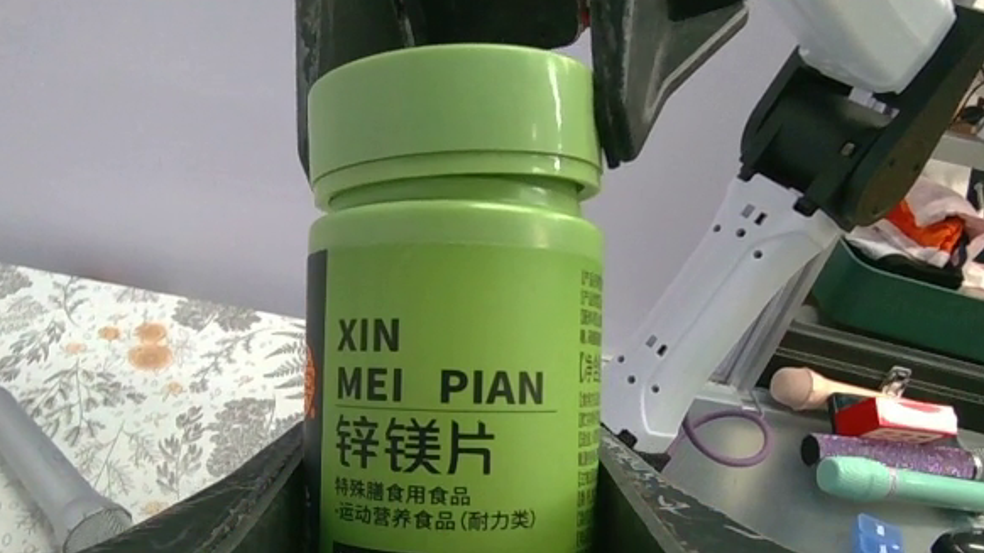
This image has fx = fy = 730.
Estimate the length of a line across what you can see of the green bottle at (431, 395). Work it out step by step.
Real size: about 4.4 cm
Edge pixels: (308, 394), (597, 397)
Size in pixels = sqrt((597 - 308)^2 + (397 - 394)^2) = 289 px
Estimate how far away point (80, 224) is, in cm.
78.9
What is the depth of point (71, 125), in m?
0.729
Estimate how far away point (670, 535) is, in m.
0.087
